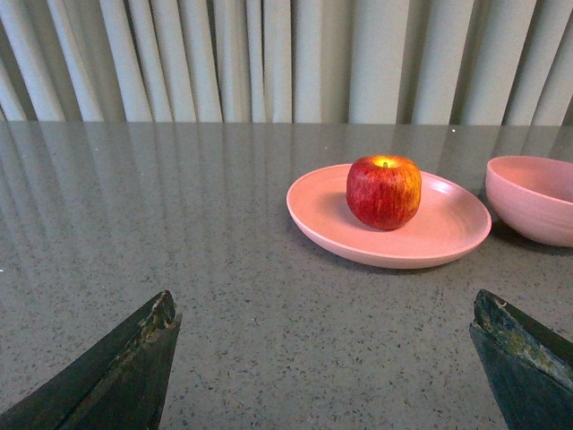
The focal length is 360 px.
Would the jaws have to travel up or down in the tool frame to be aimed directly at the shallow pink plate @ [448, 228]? Down
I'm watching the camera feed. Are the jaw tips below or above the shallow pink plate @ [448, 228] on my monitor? Below
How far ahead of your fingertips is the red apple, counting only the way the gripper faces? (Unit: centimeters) 20.7 cm
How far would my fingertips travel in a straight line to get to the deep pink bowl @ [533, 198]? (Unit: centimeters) 28.0 cm
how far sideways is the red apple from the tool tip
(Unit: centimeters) Right 7.8 cm
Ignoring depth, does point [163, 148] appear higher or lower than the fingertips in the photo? Higher
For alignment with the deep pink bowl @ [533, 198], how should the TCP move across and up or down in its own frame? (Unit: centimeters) Right 19.8 cm and down 6.3 cm
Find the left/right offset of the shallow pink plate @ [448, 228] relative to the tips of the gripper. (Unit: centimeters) Right 14.9 cm
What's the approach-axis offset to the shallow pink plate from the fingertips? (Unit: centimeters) 21.8 cm
